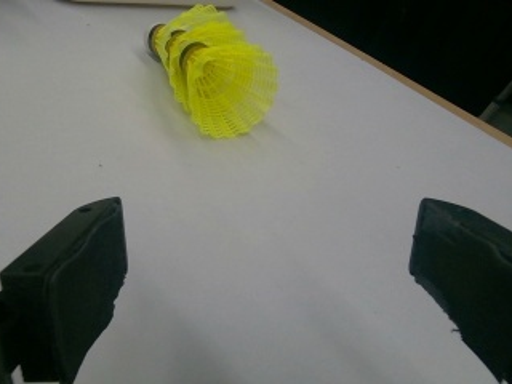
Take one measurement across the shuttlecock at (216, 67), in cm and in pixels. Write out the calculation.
True span ≈ 6.1 cm
Endpoints: (175, 98), (250, 43)
Span in pixels = √((250 - 175)² + (98 - 43)²) = 93 px
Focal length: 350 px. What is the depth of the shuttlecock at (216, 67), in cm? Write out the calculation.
Distance = focal length · true span / span in pixels = 350 · 6.1 / 93 = 23.0 cm
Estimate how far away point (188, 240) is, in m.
0.169
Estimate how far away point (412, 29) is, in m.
1.409
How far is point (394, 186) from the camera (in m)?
0.250
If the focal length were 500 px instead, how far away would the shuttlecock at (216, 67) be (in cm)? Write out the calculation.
Distance = focal length · true span / span in pixels = 500 · 6.1 / 93 = 32.8 cm
